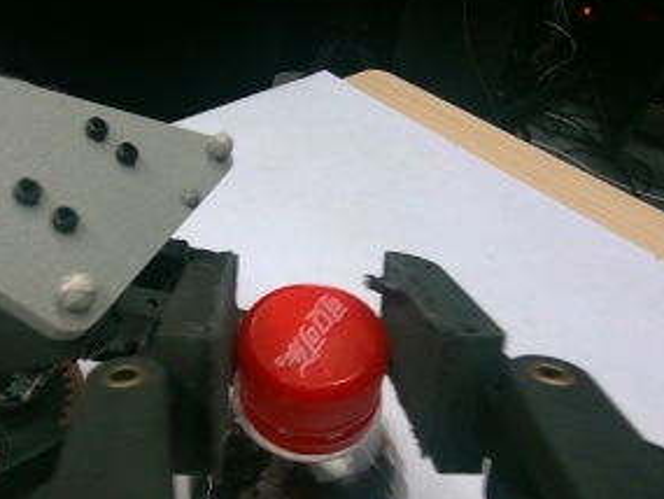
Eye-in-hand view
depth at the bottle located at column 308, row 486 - 12.0 centimeters.
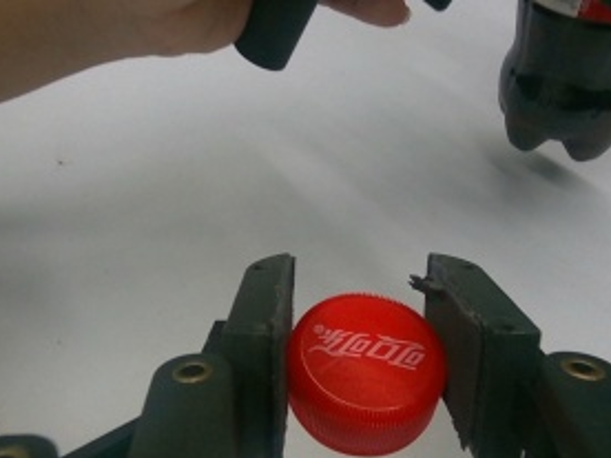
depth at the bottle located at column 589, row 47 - 17.6 centimeters.
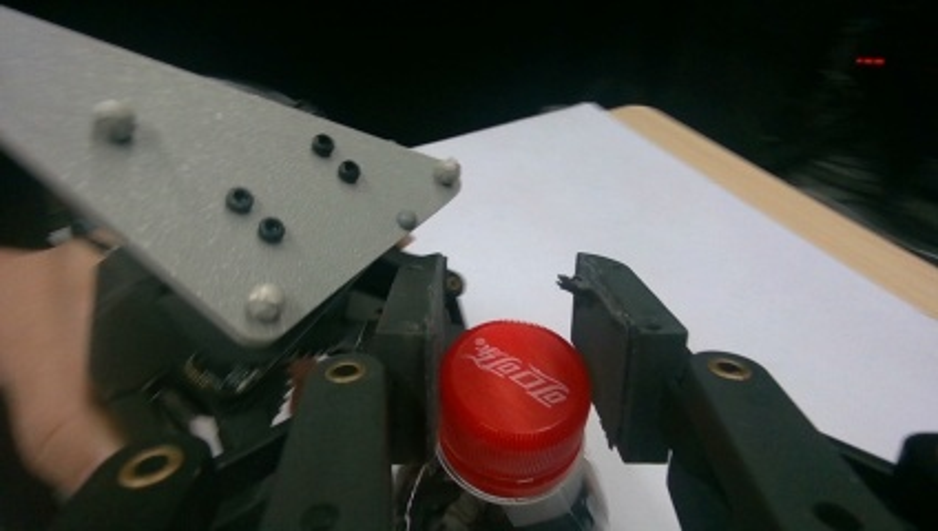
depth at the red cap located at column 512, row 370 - 8.1 centimeters.
